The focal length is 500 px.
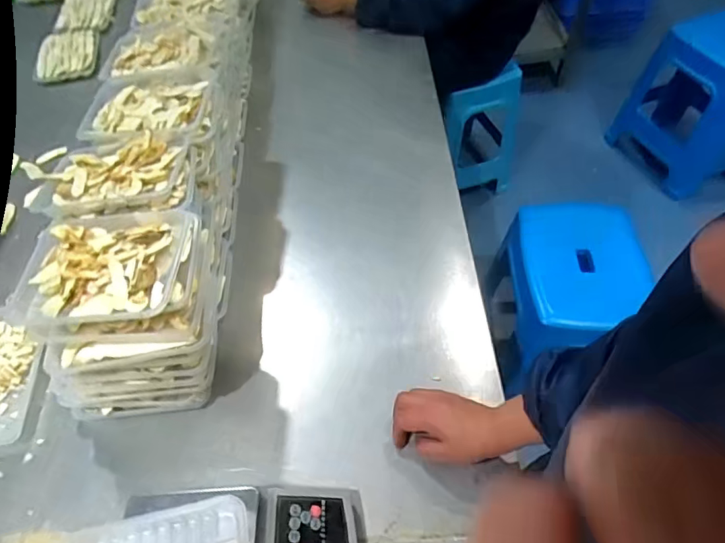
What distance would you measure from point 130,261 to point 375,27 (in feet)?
3.009

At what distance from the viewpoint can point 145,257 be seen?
523mm

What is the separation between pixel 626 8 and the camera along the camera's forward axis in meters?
2.082

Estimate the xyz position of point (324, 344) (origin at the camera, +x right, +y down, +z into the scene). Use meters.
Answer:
(-0.054, 0.104, 0.710)

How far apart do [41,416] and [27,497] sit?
0.102 meters

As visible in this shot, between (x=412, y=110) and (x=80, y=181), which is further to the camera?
(x=412, y=110)

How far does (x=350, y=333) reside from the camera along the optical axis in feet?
2.361

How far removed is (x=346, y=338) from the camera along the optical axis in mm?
716

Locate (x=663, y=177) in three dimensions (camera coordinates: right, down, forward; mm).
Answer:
(1069, -333, 1756)

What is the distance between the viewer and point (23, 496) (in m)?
0.614

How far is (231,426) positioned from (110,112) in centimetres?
47.8

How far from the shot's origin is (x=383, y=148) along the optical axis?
93.5 centimetres

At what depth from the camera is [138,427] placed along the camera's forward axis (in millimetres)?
661

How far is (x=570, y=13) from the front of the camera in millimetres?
1898

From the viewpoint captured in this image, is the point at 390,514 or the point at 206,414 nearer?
the point at 390,514

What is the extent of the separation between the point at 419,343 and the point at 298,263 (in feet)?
0.753

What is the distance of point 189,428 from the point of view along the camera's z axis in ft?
2.174

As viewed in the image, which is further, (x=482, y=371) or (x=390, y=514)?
(x=482, y=371)

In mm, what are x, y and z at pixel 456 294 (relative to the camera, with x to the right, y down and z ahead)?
(143, 34, 749)

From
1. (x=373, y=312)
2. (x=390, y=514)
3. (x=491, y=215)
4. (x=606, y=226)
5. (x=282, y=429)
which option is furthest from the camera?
(x=491, y=215)

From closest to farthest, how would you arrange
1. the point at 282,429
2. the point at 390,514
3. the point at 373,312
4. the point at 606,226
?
the point at 390,514 → the point at 282,429 → the point at 373,312 → the point at 606,226

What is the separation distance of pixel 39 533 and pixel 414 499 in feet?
1.463

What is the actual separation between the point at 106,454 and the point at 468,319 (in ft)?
1.692
